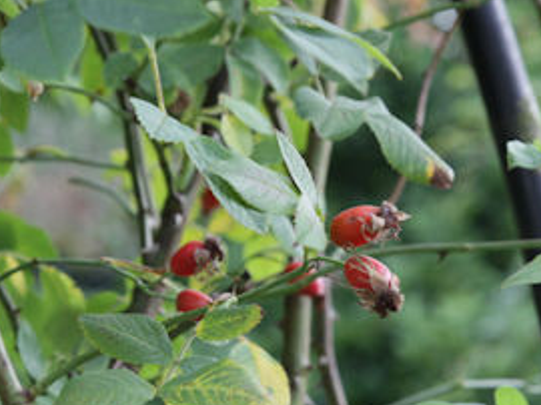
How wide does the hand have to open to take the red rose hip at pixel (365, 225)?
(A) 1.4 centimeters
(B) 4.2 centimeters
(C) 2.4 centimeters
(A) 1.4 centimeters
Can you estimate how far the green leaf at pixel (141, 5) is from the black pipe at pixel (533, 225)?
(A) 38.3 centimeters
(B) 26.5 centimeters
(A) 38.3 centimeters
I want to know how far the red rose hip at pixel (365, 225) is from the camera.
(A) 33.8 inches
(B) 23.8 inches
(B) 23.8 inches
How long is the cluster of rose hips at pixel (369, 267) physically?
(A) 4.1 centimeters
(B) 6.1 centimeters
(A) 4.1 centimeters
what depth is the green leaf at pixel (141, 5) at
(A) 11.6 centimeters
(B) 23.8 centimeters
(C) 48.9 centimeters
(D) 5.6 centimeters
(C) 48.9 centimeters
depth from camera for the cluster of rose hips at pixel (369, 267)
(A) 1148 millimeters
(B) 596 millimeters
(B) 596 millimeters
